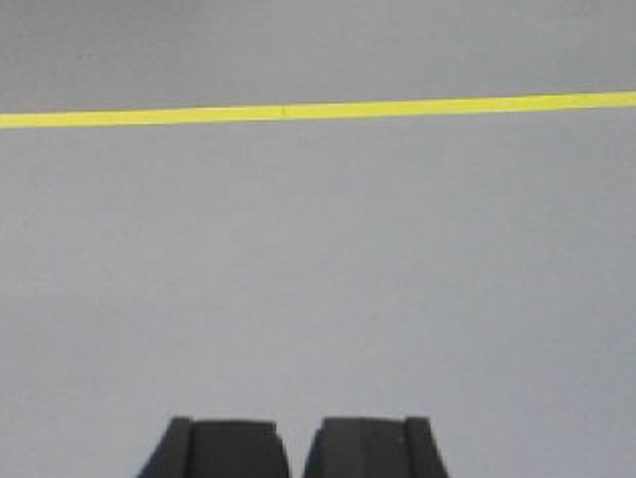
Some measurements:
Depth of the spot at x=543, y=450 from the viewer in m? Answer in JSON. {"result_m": 1.23}
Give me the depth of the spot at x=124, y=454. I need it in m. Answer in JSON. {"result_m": 1.25}
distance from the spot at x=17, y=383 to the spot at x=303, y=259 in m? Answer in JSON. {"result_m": 0.46}
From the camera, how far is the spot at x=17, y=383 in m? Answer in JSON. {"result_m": 1.37}
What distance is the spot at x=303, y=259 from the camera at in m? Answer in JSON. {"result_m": 1.55}
